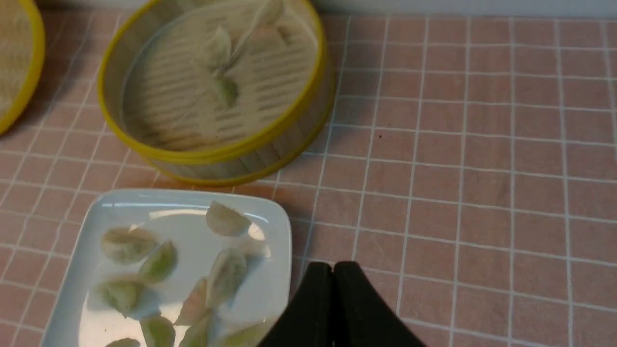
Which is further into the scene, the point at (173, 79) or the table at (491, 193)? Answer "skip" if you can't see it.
point at (173, 79)
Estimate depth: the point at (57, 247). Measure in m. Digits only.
0.502
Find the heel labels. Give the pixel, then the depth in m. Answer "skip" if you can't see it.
skip
